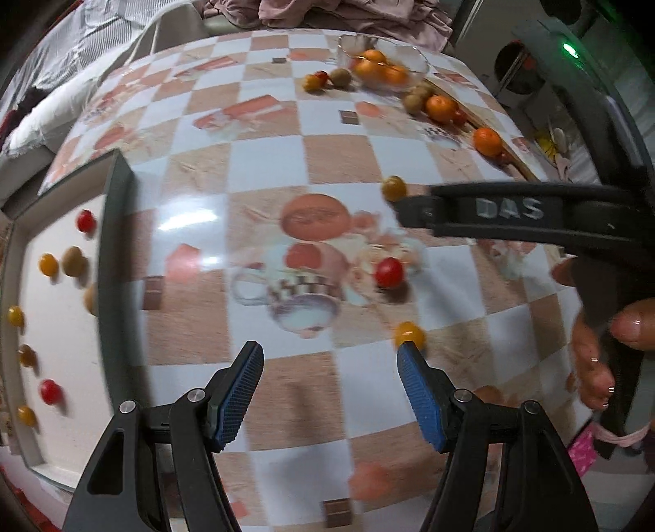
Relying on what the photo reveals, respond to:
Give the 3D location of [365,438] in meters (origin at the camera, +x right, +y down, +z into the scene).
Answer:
(0.024, 0.106, 0.144)

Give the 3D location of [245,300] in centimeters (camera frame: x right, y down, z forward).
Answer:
(-5.6, 1.4, 16.1)

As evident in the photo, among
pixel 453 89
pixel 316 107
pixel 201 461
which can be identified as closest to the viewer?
pixel 201 461

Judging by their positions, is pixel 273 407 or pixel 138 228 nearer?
pixel 273 407

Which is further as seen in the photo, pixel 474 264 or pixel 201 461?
pixel 474 264

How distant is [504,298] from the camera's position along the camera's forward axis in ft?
0.624

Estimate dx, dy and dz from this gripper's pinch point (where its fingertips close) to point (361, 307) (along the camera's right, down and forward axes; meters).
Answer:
(0.022, -0.016, 0.040)

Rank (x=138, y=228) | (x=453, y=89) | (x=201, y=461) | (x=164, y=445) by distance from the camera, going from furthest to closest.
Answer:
(x=453, y=89) → (x=138, y=228) → (x=164, y=445) → (x=201, y=461)

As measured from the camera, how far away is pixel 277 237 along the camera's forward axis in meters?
0.177

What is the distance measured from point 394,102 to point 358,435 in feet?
1.142

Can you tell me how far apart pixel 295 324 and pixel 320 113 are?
8.46 inches

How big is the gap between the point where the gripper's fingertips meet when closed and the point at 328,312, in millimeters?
39

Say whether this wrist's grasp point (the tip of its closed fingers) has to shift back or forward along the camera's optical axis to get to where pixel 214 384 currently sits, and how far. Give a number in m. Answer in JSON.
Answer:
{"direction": "back", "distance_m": 0.049}

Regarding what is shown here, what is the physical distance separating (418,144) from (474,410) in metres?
0.255

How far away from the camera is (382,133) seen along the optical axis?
227 mm

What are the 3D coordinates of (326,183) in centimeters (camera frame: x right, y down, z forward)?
(-0.3, -7.9, 19.7)

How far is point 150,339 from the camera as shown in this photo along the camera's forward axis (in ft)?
0.468

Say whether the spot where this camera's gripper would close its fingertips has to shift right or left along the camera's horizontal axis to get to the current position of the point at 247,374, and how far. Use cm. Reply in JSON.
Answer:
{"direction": "left", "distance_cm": 3.4}

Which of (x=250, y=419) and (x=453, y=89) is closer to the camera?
(x=250, y=419)

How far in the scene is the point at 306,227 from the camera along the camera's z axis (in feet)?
0.599

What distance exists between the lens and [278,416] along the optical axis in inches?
5.60

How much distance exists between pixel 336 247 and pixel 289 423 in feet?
0.412

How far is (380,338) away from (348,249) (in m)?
0.068

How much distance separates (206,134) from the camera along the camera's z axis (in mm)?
199

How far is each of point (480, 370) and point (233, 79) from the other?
1.377 feet

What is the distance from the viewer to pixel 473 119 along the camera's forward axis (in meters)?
0.256

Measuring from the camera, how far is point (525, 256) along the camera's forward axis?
0.209 m
